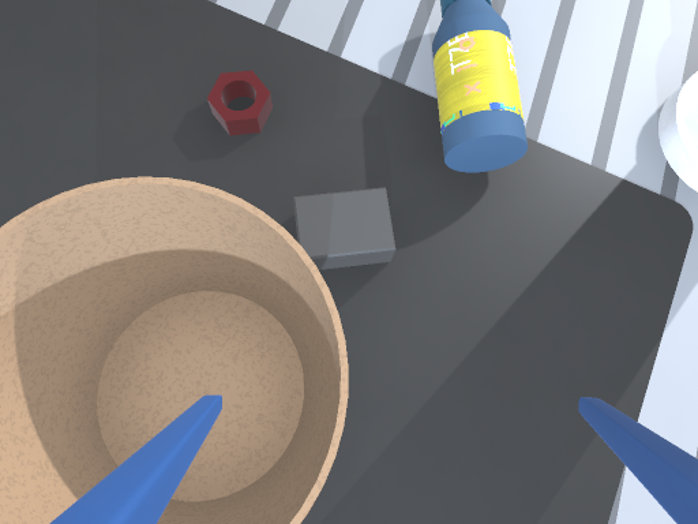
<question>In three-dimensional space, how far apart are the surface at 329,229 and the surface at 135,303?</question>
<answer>108 millimeters</answer>
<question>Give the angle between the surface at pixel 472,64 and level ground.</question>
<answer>21°</answer>
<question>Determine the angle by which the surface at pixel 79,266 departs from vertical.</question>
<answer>8°</answer>
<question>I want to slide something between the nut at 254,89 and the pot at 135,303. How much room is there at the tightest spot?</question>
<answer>91 millimeters</answer>
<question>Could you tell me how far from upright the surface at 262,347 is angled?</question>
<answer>90°</answer>
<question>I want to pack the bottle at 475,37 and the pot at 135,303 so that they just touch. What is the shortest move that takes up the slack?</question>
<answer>123 millimeters</answer>
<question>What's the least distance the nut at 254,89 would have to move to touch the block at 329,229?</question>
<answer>57 millimeters</answer>
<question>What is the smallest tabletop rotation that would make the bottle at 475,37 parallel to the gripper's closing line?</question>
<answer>87°</answer>
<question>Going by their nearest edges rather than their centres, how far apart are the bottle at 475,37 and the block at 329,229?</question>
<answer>40 millimeters</answer>
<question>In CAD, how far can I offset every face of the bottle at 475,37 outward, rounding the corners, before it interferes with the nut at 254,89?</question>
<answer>98 millimeters</answer>
